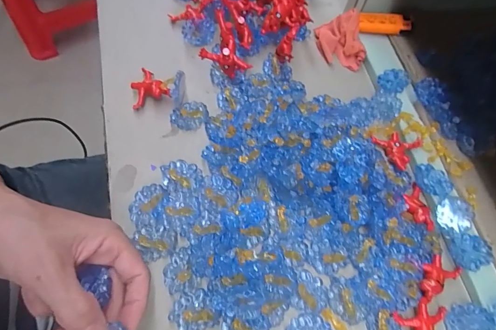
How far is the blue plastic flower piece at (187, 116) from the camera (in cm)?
32.5
